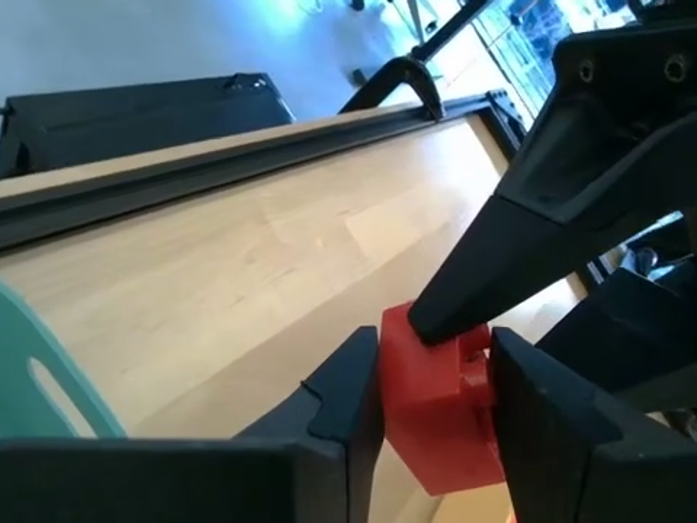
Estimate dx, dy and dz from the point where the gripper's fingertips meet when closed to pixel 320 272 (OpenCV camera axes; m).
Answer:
(-0.037, -0.013, 0.210)

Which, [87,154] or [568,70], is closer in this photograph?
[568,70]

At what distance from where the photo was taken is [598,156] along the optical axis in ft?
0.320

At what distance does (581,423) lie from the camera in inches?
2.33

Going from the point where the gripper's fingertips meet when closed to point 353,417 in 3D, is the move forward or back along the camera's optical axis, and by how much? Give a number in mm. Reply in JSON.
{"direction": "back", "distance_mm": 43}

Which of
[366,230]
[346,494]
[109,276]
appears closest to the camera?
[346,494]

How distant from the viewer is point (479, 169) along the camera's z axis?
0.488m

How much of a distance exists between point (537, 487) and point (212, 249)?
0.239 m

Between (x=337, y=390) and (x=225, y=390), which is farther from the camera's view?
(x=225, y=390)

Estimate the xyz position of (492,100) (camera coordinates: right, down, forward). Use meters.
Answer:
(0.173, -0.191, 0.549)

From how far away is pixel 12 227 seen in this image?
0.222 meters

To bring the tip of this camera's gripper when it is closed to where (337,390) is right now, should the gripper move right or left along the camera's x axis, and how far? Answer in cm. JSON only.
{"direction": "left", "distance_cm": 2.1}

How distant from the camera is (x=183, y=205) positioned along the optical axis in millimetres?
278

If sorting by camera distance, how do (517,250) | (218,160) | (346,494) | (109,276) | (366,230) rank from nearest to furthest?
(346,494)
(517,250)
(109,276)
(218,160)
(366,230)

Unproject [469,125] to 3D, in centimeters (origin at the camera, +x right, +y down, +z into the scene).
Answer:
(13.4, -15.0, 51.0)

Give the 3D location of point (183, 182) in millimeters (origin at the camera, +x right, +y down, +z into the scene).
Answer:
(-95, -46, 281)

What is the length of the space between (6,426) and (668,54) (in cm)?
25.0

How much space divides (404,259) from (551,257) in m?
0.283

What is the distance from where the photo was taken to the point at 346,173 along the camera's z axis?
0.364 metres

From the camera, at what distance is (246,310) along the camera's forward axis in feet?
0.912

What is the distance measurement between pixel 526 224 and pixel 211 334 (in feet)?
0.680

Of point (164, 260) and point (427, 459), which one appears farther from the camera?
point (164, 260)

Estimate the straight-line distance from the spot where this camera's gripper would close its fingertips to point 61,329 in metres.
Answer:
0.187

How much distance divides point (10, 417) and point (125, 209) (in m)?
0.108

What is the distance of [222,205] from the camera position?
0.292 meters

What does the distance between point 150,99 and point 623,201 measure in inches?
10.19

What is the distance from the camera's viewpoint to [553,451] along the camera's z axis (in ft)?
0.204
